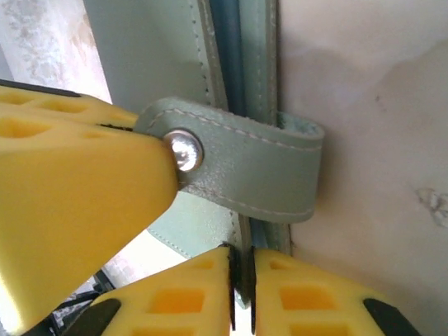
The TCP reaches the small metal stud located at (186, 146) after a tool-frame translation of 12 millimetres to the left, 42 millimetres up and 8 millimetres back.
